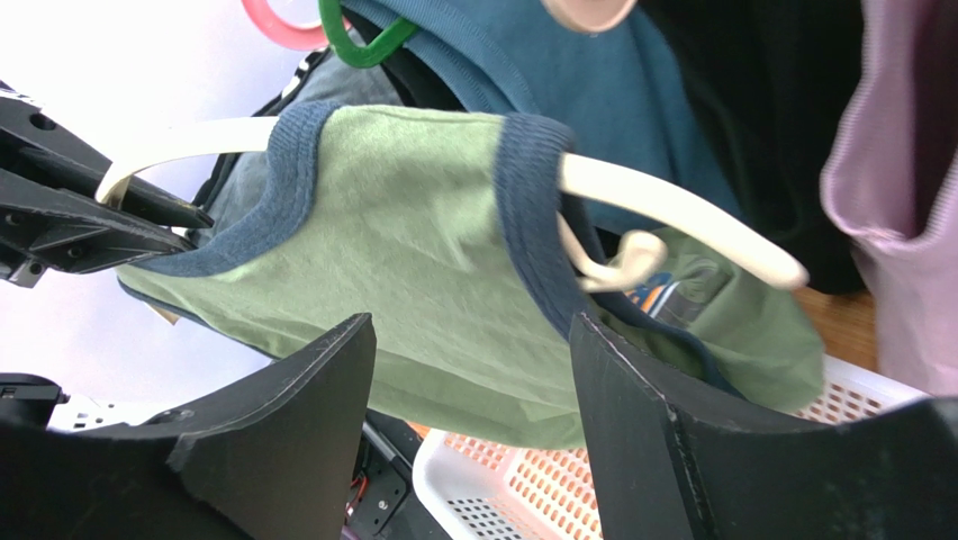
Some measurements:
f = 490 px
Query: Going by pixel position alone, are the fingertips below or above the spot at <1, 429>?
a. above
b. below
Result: a.
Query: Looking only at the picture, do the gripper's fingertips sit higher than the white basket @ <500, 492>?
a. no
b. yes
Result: b.
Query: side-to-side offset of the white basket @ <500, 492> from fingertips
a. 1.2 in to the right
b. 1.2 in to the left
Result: a.
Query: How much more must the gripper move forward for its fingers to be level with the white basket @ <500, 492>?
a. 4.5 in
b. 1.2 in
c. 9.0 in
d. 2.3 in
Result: d.
